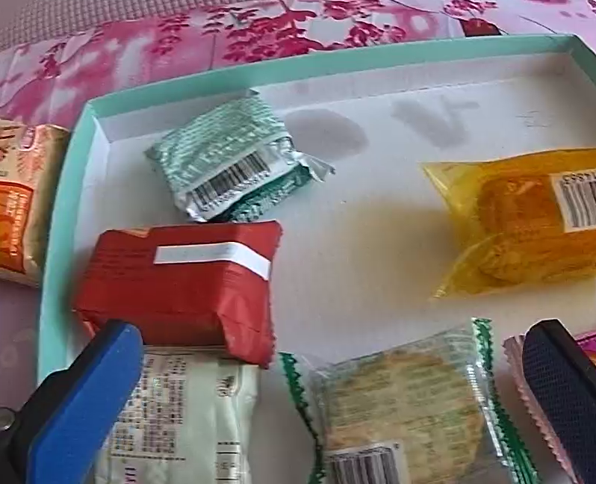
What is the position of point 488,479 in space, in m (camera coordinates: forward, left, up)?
(0.140, -0.066, -0.088)

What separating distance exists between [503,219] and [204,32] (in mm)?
232

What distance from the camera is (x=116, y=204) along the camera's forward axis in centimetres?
21.5

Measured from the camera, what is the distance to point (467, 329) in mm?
155

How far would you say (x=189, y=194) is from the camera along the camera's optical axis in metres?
0.183

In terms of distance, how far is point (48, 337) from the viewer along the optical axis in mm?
155

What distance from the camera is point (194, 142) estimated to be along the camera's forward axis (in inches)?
7.76

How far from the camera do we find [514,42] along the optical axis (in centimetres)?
22.7

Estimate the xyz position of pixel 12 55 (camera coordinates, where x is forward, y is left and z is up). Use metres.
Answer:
(0.303, 0.240, 0.144)

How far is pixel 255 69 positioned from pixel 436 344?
0.523ft

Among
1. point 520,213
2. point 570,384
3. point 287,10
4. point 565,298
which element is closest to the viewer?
point 570,384

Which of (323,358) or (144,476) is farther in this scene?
(323,358)

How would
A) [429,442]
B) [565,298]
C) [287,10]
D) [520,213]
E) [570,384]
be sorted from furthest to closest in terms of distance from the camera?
[287,10] → [565,298] → [520,213] → [429,442] → [570,384]

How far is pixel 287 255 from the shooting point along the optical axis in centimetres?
19.5

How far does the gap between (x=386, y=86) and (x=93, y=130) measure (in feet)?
0.531

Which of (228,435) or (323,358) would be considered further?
(323,358)

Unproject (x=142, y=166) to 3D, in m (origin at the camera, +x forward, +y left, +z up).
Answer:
(0.227, 0.081, 0.038)

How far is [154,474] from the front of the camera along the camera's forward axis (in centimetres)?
13.3

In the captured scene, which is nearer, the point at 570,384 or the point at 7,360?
the point at 570,384

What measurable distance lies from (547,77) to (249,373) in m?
0.241

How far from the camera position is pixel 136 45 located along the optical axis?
282mm

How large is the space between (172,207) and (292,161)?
0.214ft

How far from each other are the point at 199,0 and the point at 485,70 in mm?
234
